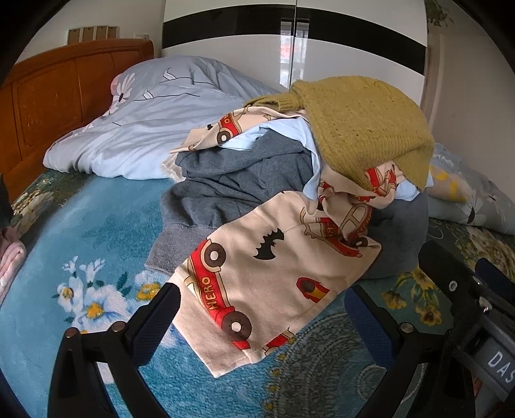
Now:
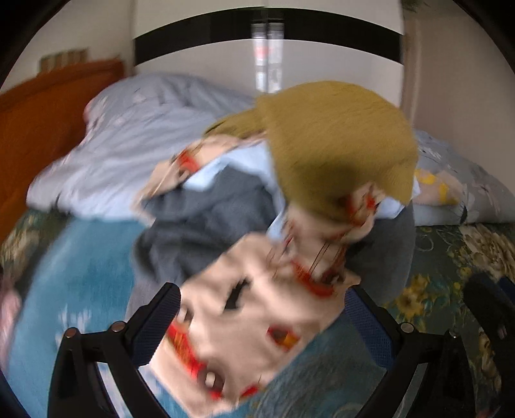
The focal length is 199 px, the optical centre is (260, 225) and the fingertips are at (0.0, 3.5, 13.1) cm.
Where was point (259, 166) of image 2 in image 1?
[298, 135]
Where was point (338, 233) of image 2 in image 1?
[365, 198]
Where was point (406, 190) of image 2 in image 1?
[422, 177]
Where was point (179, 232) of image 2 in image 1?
[214, 186]
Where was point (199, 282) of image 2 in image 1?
[234, 229]
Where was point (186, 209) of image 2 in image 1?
[223, 166]
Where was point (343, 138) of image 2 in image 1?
[373, 120]
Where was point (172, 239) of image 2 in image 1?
[206, 192]
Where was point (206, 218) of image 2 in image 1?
[243, 175]
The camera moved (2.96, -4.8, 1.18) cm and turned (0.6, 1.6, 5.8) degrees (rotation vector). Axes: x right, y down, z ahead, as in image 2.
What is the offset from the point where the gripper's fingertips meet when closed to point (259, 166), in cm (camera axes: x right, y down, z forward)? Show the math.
Match in image 1: (298, 135)
Lens distortion: too large to triangulate
Depth by eye ≈ 21.2 cm
Right of the camera ≈ -0.1 cm
Down from the camera ≈ -6.5 cm
Offset = (right, down, depth) - fingertips = (-0.1, -6.5, 21.2) - (0.0, 3.5, 13.1) = (-0.1, -10.0, 8.1) cm
Between the fingers? no
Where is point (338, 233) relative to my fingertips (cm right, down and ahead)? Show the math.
Match in image 1: (365, 198)
Lens distortion: too large to triangulate
Depth by eye ≈ 18.4 cm
Right of the camera ≈ 7.7 cm
Down from the camera ≈ 0.8 cm
Offset = (right, down, depth) - fingertips = (7.7, 0.8, 18.4) - (0.0, 3.5, 13.1) = (7.7, -2.7, 5.3) cm
Between the fingers? no
